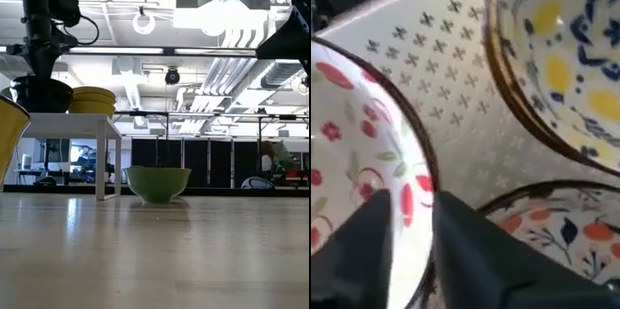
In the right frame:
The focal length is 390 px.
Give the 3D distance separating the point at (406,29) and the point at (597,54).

About 3.7 inches, straight-line.

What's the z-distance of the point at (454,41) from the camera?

About 8.2 inches from the camera.

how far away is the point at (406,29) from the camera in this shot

8.0 inches, roughly.

